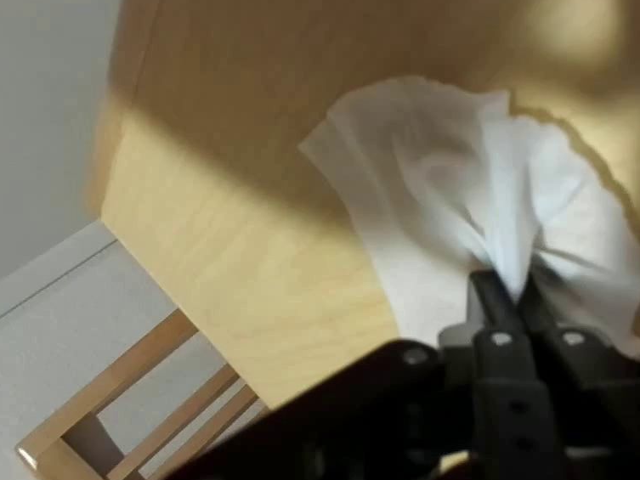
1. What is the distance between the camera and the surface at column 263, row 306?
I'd say 297 mm.
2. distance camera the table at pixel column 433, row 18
Roughly 137 mm.
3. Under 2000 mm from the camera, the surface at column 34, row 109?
yep
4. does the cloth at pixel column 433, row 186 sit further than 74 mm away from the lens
yep
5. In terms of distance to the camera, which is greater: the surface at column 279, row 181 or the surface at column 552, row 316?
The surface at column 279, row 181 lies farther out.
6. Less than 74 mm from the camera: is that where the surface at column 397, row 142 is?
nope
